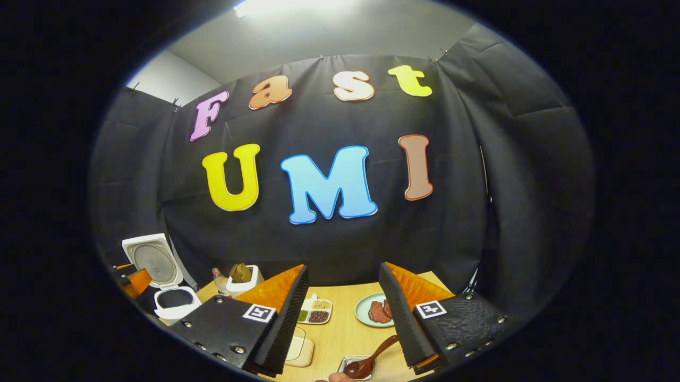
(1) the depth at the spot at pixel (450, 133)? No need to be exact. Tell me briefly.
Solution: Its depth is about 65 cm.
(2) the spot at pixel (290, 280) or the spot at pixel (230, 195) nearer to camera
Tell me briefly.
Solution: Closer: the spot at pixel (290, 280)
(3) I'd like the distance from the camera to the spot at pixel (197, 166). No need to be exact. Tell me briefly.
Solution: About 61 cm from the camera.
(4) Can you measure the spot at pixel (290, 280) to the spot at pixel (450, 133)? No need to be exact. Tell me briefly.
Solution: About 87 cm, straight-line.
(5) I'd like the distance from the camera to the spot at pixel (476, 195). No need to be exact. Tell me briefly.
Solution: 61 cm, roughly.
(6) What's the depth to the spot at pixel (283, 289)? No need to be exact. Tell me briefly.
Solution: That's 9 cm.
